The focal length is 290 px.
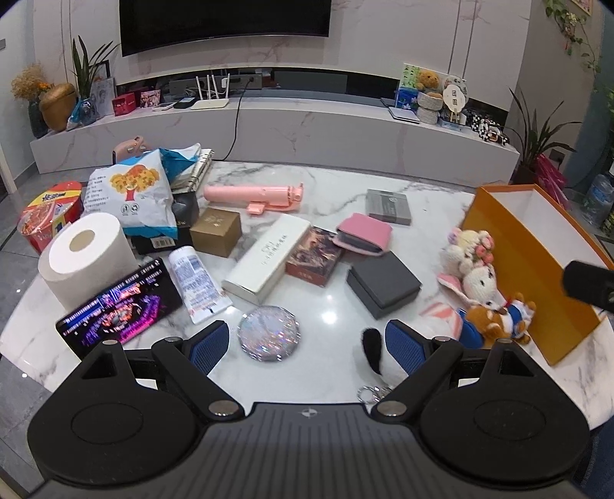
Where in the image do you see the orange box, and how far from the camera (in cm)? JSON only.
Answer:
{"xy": [526, 265], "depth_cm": 32.1}

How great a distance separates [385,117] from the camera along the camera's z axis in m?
1.245

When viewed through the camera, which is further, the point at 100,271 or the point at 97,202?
the point at 97,202

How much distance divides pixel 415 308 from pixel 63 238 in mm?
475

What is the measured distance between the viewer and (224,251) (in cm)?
40.4

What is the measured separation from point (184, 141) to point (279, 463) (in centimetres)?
165.9

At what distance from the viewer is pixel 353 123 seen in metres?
1.261

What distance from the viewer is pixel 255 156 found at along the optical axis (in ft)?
4.802

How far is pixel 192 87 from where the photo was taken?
131.5 cm

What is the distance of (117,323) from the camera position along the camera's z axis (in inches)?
11.03

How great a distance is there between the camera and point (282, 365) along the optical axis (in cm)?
29.7

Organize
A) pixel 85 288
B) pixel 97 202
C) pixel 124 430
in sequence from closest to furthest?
1. pixel 124 430
2. pixel 85 288
3. pixel 97 202

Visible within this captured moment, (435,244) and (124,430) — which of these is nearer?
(124,430)

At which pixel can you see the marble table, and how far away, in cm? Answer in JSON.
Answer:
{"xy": [330, 380], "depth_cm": 28.7}

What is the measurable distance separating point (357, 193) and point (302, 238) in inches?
7.99

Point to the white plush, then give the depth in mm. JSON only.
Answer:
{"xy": [371, 344], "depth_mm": 281}

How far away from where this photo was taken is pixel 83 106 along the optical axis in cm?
115.0

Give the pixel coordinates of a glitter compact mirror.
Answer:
[269, 333]

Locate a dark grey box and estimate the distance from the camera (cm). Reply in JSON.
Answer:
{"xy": [384, 284], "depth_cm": 34.6}

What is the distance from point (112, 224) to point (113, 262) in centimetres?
5.0

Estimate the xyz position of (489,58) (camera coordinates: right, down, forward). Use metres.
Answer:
(1.013, -1.117, 1.035)

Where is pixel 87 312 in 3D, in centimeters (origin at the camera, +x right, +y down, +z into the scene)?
(-25.0, 6.0, 25.0)
